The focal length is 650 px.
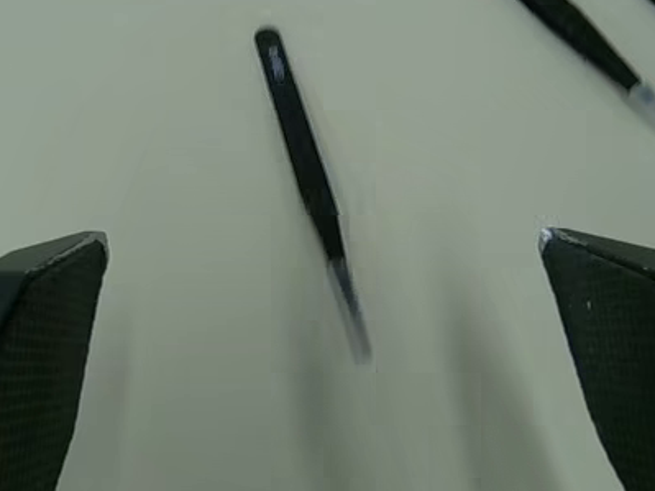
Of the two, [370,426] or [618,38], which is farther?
[618,38]

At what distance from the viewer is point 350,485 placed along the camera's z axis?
131 millimetres

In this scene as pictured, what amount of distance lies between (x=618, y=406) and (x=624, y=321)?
1.1cm

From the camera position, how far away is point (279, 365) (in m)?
0.143

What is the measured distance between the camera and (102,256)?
3.94 inches

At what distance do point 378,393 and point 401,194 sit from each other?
0.052 m

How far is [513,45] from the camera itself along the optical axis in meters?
0.193

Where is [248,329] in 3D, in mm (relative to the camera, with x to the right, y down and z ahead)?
(-18, 19, 148)

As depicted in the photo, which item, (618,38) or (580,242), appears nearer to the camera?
(580,242)

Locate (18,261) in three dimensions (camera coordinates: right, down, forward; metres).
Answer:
(-0.038, 0.002, 0.077)

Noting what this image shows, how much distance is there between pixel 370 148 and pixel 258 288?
0.051m

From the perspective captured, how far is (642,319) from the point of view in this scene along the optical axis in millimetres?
80

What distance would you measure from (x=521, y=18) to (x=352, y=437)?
137mm

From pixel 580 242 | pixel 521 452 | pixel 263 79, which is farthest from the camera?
pixel 263 79

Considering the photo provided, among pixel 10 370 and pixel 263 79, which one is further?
pixel 263 79

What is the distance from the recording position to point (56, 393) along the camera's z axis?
79 mm

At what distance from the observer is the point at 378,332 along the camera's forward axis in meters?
0.147

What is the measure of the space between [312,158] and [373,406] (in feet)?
0.216

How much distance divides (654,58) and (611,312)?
0.431 ft

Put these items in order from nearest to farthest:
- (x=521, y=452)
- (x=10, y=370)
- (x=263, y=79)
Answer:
(x=10, y=370)
(x=521, y=452)
(x=263, y=79)

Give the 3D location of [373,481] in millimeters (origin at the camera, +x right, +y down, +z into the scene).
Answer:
(9, 46, 131)

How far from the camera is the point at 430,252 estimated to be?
0.157 meters

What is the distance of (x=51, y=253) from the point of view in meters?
0.082
